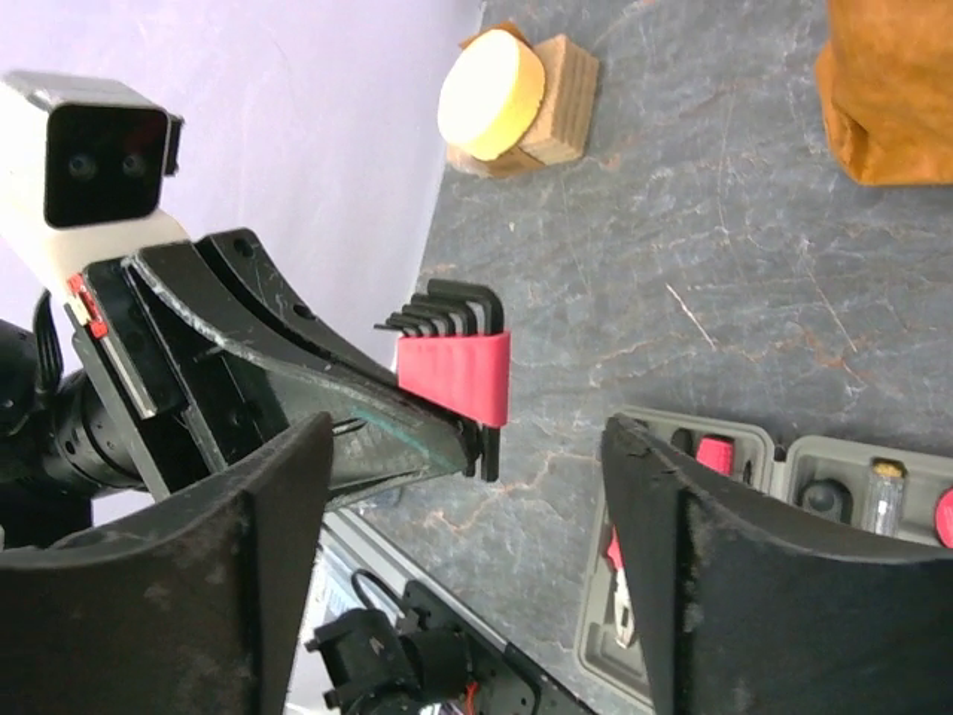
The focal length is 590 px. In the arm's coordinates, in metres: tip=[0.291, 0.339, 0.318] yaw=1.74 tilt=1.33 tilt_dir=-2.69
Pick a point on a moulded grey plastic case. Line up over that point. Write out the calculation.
Moulded grey plastic case: pixel (815, 458)
Where the gripper would land: (838, 491)
Gap right in the image ~ -0.013 m
Gap up in the image ~ 0.021 m
Image right, in the arm's axes = (cos(yaw), sin(yaw)) = (cos(1.74), sin(1.74)) = (-0.168, 0.986)
Image up, in the arm's axes = (-sin(yaw), cos(yaw)) = (-0.986, -0.168)
Move = gap right * image right + gap up * image up = -0.013 * (-0.168, 0.986) + 0.021 * (-0.986, -0.168) = (-0.019, -0.016) m
Target = tip + move = (0.291, 0.339) + (-0.019, -0.016) = (0.272, 0.323) m
Length of the move = sqrt((-0.019)**2 + (-0.016)**2) = 0.025 m
Lined up to begin with (within 0.02 m)? 0.025 >= 0.02, so no
